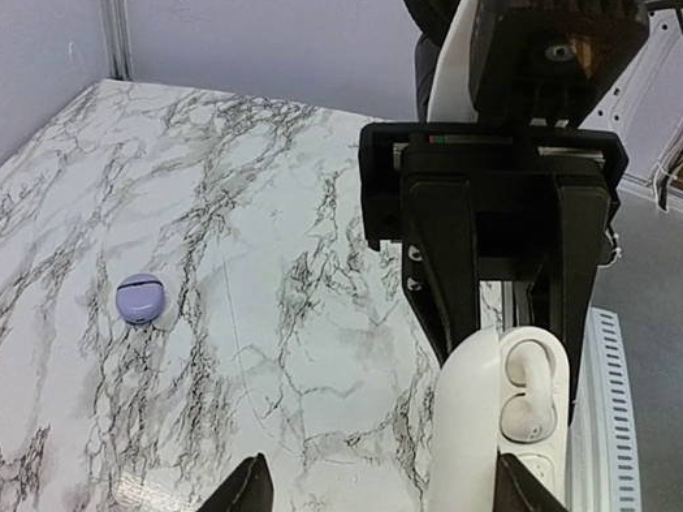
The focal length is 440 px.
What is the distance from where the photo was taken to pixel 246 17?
2.074 ft

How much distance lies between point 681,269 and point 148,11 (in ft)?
3.18

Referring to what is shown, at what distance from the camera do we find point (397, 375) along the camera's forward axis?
37.4 centimetres

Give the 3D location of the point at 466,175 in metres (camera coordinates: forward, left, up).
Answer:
(0.135, -0.040, 0.026)

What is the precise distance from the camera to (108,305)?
0.39 meters

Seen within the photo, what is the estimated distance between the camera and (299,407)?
347mm

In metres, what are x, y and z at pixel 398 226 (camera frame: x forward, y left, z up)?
(0.171, -0.022, 0.012)

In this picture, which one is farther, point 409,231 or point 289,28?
point 289,28

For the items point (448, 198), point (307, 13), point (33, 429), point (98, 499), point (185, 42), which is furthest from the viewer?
point (185, 42)

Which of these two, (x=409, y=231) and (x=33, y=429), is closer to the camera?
(x=409, y=231)

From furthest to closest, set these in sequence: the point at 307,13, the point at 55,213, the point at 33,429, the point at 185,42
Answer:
the point at 185,42 > the point at 307,13 > the point at 55,213 > the point at 33,429

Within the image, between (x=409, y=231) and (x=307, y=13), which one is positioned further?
(x=307, y=13)

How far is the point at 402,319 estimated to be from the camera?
414 millimetres

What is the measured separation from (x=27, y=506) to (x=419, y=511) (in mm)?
316

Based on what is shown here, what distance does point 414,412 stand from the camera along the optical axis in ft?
1.15

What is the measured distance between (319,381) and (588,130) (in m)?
0.29

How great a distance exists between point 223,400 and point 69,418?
0.14 m

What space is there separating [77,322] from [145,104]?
40.1cm

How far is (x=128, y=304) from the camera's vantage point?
37.3cm

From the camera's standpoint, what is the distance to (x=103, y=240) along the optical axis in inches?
17.41

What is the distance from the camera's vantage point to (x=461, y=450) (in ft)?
0.30

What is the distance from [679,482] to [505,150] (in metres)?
0.42

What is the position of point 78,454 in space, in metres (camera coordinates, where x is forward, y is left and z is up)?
(0.293, 0.218, -0.161)
